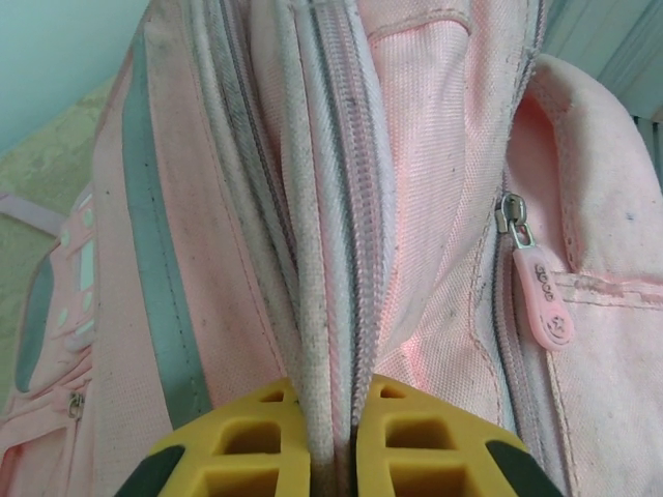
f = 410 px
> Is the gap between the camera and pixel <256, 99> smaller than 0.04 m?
no
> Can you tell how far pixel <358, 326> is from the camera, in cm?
7.1
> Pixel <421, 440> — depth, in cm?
7.2
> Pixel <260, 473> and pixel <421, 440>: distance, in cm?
3.0
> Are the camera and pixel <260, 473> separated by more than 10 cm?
no
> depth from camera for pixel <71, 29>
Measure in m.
0.570
